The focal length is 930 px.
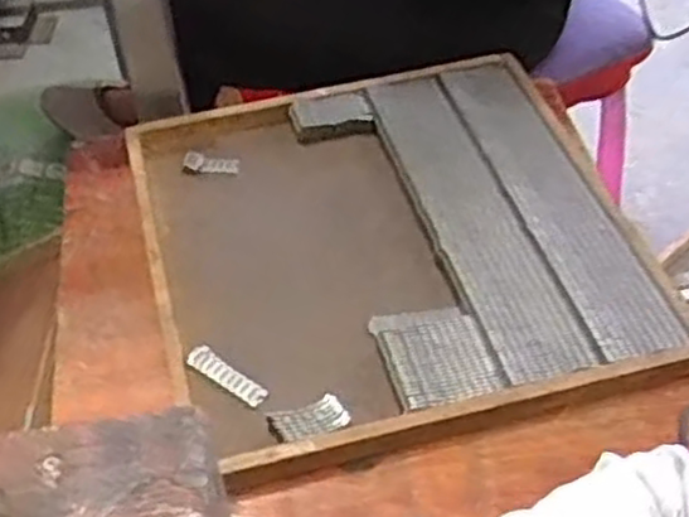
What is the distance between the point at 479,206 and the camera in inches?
32.81

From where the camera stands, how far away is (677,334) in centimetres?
72.5

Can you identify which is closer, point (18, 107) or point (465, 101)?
point (465, 101)

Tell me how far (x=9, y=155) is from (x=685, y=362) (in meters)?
0.918

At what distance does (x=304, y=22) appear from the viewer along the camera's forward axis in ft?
3.488

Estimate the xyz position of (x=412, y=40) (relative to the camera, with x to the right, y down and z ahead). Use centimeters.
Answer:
(8.0, -25.5, 109.7)

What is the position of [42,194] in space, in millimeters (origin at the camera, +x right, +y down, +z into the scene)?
(-391, -82, 1198)

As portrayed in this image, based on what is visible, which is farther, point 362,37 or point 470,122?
point 362,37

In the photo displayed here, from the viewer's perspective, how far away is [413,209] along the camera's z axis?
2.824 feet

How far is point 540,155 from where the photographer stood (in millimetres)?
892

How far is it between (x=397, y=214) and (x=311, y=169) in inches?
3.92

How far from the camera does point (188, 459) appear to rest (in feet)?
1.408

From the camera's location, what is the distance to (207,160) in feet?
2.952

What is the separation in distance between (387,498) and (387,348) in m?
0.120

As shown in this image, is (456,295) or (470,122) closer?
(456,295)

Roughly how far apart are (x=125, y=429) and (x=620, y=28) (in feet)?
2.997

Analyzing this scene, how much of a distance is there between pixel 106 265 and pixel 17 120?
0.571 meters

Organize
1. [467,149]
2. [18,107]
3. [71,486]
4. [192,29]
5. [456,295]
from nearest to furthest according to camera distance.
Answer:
[71,486] → [456,295] → [467,149] → [192,29] → [18,107]

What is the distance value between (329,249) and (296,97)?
0.603 feet

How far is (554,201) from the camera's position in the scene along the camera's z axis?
0.850m

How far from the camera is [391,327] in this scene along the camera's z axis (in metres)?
0.741

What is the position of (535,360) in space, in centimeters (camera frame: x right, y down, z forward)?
(14.5, 7.7, 71.2)

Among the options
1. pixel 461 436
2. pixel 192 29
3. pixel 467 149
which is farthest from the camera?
pixel 192 29
